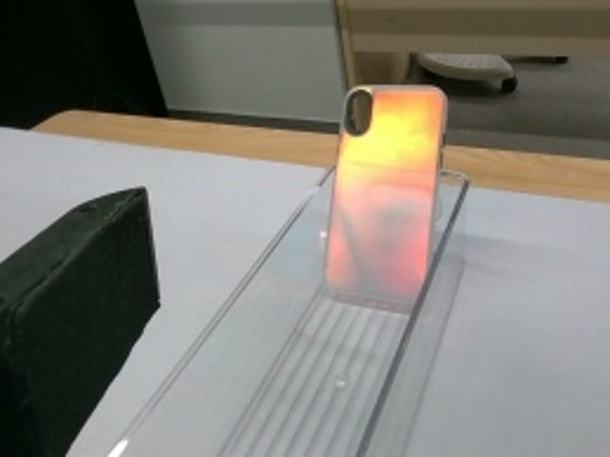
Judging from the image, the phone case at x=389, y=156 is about 0.141 m long.
